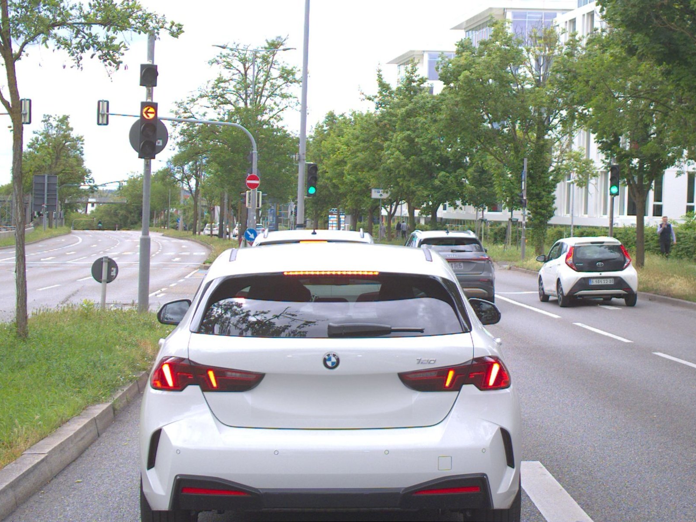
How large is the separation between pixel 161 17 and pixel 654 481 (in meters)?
8.41

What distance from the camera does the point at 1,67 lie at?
16.0 meters

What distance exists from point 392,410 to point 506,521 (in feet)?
2.70

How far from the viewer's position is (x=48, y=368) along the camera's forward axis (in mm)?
13483

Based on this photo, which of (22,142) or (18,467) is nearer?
(18,467)

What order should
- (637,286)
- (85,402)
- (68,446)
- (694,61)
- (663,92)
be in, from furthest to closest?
(663,92), (694,61), (637,286), (85,402), (68,446)

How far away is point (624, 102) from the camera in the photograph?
126 ft

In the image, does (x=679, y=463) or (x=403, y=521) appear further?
(x=679, y=463)

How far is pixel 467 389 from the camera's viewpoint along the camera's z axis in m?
6.51

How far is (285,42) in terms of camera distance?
79026mm

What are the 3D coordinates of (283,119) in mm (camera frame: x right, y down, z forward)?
(-2880, -6233, 66282)

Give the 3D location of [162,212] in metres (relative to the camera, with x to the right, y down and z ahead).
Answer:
(-2.82, -0.73, 22.76)

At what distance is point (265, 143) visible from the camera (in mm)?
66685

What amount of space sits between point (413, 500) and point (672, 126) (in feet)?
117

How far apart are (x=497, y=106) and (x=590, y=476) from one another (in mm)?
54575

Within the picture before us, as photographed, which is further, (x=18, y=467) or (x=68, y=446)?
(x=68, y=446)

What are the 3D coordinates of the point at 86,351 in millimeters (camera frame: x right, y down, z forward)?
(-2605, 895, 14910)

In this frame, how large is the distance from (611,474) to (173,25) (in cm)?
840

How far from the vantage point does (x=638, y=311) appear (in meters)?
28.8

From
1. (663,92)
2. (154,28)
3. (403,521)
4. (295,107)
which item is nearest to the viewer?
(403,521)

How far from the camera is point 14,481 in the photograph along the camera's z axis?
835 centimetres

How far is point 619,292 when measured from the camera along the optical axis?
98.4 feet

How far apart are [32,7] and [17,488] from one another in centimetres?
891
